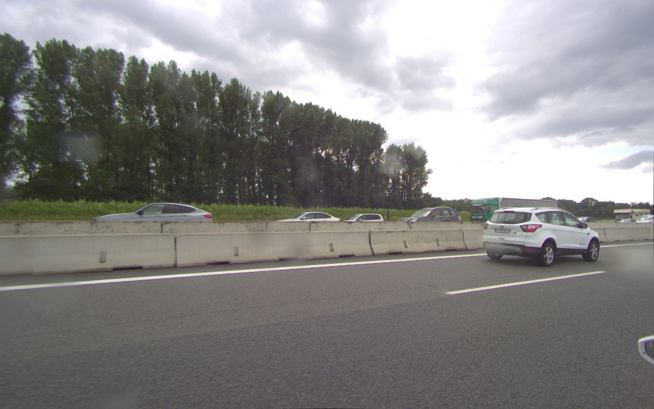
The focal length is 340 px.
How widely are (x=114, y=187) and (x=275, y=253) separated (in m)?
81.2

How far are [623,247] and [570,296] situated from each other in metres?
11.7

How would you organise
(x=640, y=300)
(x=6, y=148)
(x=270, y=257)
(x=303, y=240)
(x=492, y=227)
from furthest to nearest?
(x=6, y=148)
(x=303, y=240)
(x=270, y=257)
(x=492, y=227)
(x=640, y=300)

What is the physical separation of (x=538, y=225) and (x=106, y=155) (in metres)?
89.4

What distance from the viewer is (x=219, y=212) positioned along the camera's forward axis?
15.3m

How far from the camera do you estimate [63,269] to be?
23.8 ft

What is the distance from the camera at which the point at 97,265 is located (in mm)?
7526

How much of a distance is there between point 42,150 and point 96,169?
1834 cm

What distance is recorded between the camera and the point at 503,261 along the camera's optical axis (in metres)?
8.67

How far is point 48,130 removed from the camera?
242 ft

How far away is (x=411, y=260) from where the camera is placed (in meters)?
9.82

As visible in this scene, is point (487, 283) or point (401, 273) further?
point (401, 273)

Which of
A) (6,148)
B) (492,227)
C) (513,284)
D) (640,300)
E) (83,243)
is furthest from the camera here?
(6,148)

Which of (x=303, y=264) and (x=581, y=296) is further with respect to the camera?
(x=303, y=264)

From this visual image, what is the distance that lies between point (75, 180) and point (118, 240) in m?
82.5

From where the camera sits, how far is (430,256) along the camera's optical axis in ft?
32.8

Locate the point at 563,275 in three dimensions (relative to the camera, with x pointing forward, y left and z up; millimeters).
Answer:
(7877, -5507, -1542)

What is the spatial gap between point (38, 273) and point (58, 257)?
0.45m

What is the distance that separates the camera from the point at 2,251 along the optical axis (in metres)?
6.87

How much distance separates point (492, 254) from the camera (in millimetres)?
8866

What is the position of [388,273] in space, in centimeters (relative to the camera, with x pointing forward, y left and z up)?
(759, -134, -144)

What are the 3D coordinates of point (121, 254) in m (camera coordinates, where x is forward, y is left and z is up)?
(7.83, 4.86, -1.07)

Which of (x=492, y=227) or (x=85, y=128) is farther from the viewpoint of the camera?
(x=85, y=128)
